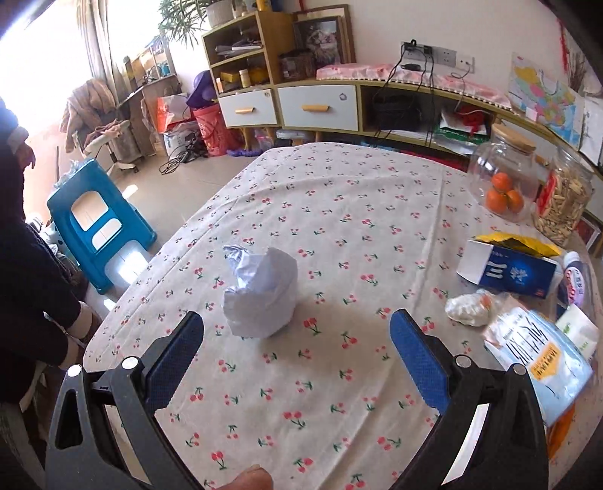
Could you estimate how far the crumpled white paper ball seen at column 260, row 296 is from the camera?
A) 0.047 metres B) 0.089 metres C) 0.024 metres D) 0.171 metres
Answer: D) 0.171 metres
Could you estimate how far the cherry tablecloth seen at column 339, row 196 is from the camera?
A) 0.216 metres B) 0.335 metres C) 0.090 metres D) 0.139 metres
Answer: B) 0.335 metres
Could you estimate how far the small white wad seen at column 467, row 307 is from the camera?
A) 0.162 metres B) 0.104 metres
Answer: A) 0.162 metres
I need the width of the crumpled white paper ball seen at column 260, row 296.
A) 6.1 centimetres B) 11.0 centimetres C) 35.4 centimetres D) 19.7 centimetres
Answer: A) 6.1 centimetres
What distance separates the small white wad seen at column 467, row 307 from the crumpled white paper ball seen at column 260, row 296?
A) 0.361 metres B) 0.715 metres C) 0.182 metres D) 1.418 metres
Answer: C) 0.182 metres
